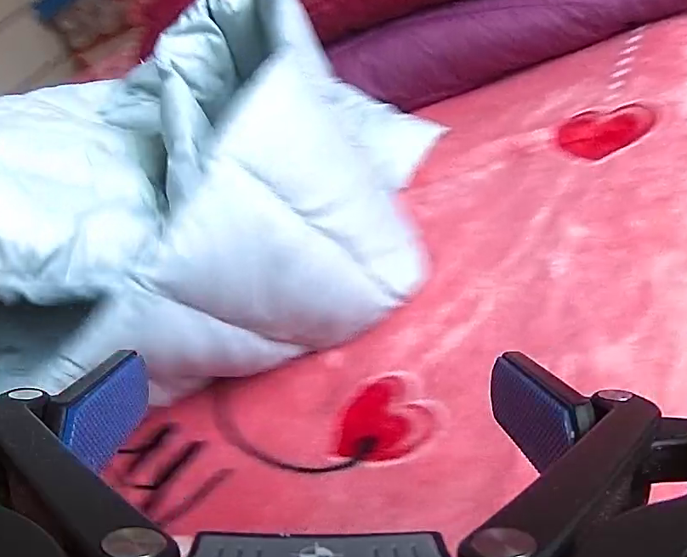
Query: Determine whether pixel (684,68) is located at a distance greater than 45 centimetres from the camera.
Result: no
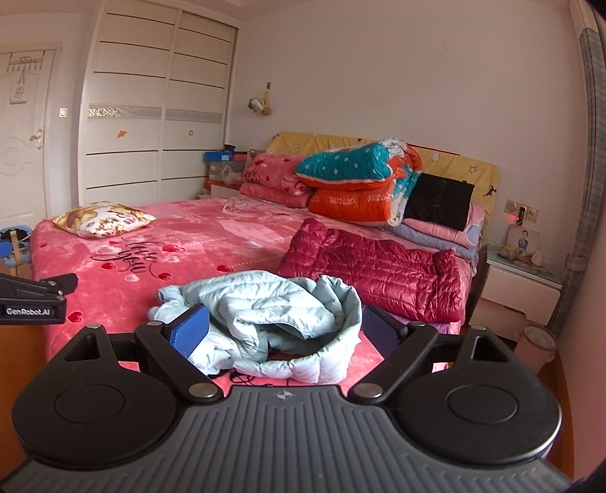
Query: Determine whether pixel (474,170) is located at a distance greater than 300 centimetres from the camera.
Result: no
